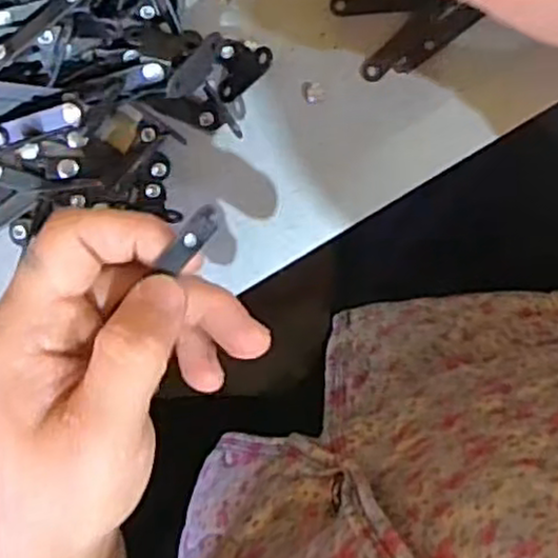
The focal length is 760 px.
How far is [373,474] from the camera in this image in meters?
0.31

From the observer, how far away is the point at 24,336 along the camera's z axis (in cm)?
22.8

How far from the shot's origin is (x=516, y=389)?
0.31 metres

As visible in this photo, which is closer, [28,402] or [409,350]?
[28,402]

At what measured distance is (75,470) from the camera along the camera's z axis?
21.9 cm

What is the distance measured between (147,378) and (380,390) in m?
0.21

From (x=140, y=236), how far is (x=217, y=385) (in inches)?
2.46

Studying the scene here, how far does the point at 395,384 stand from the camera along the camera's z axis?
0.41 metres

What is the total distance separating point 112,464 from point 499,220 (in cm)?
32.2

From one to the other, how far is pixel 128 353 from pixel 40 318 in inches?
1.24

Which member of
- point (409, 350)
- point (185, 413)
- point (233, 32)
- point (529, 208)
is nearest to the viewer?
point (233, 32)

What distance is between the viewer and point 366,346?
1.427ft

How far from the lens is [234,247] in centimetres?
31.4

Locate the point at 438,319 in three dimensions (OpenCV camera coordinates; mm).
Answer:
(88, 22, 424)

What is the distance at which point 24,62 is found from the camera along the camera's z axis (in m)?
0.29

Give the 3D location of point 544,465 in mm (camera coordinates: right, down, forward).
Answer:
(90, 63, 263)

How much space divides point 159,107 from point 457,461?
177 millimetres

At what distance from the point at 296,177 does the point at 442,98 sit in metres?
0.07

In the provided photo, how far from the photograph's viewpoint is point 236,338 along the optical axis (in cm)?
25.4

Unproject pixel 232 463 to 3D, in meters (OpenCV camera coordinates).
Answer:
(-0.027, 0.105, 0.439)

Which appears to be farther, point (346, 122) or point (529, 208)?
point (529, 208)

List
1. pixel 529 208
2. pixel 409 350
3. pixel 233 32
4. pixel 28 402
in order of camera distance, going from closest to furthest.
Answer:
1. pixel 28 402
2. pixel 233 32
3. pixel 409 350
4. pixel 529 208

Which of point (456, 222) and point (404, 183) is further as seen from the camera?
point (456, 222)
